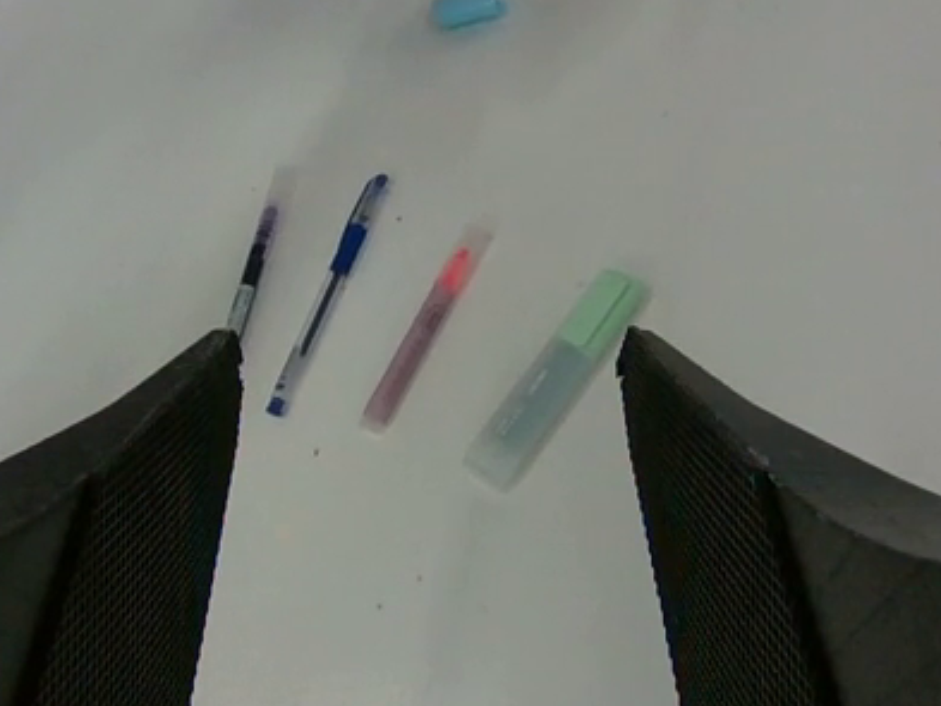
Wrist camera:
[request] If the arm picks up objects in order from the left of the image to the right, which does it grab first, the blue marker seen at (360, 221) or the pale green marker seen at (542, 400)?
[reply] the blue marker
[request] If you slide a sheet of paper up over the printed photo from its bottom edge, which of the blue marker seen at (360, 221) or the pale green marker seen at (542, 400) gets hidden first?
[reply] the pale green marker
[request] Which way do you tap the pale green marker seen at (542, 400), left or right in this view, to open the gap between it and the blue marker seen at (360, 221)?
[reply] right
